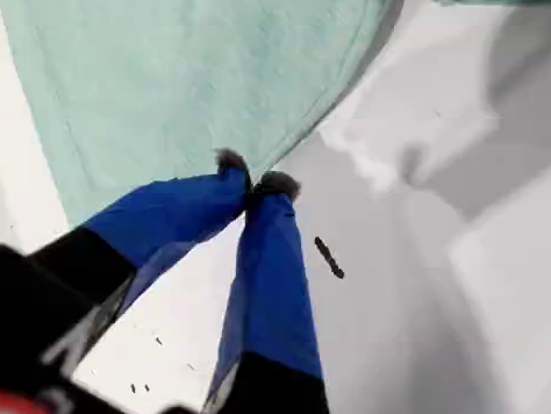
Query: Does point x=488, y=102 sit beyond the 0.078 m mark from the camera? True or false?
Result: true
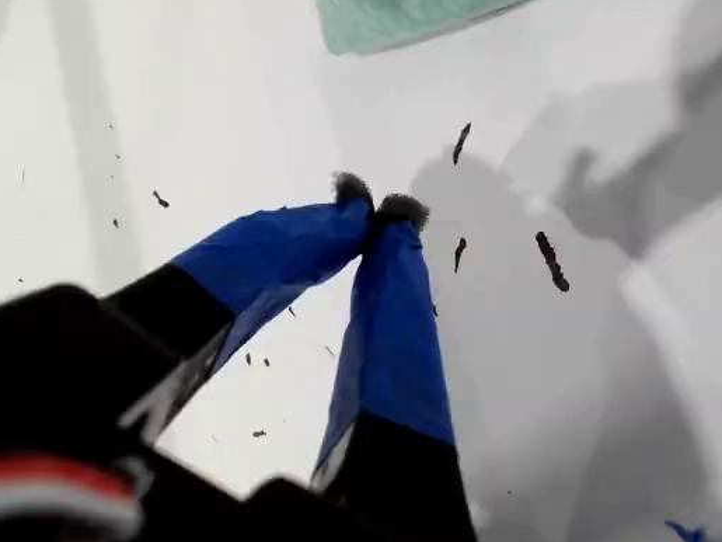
Query: Does point x=215, y=174 sit beyond the 0.58 m mark from the camera? True or false?
Result: false
